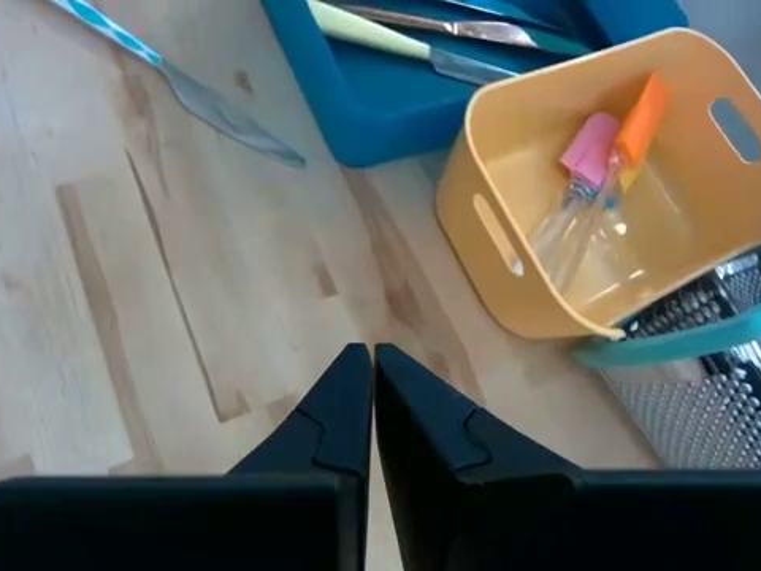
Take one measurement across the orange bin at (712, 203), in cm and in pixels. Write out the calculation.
Physical span: about 21.2 cm
Opposite edges: (463, 263), (757, 94)
Span in pixels = sqrt((757 - 463)^2 + (263 - 94)^2) = 339 px
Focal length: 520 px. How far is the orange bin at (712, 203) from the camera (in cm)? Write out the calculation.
Depth = focal length * physical span / span in pixels = 520 * 21.2 / 339 = 32.5 cm
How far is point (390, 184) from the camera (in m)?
0.331
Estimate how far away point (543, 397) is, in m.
0.306
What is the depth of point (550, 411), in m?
0.304
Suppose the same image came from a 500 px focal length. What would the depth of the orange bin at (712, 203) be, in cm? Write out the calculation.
Depth = focal length * physical span / span in pixels = 500 * 21.2 / 339 = 31.3 cm
